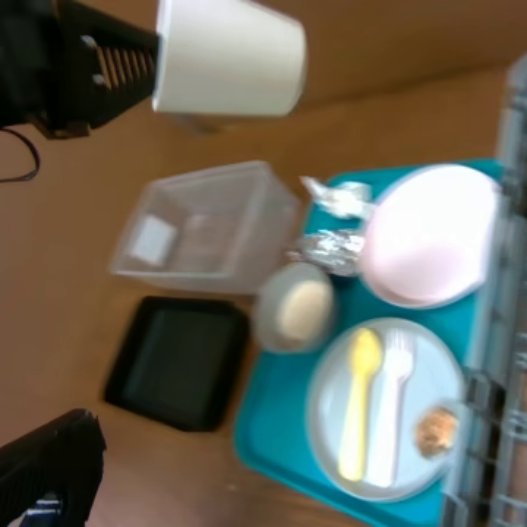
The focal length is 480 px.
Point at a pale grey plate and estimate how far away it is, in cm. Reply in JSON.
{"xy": [434, 385], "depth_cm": 48.7}
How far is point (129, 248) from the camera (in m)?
0.84
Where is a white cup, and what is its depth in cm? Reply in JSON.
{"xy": [232, 53], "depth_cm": 27.0}
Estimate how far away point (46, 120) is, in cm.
26.9
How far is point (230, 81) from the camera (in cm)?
27.8
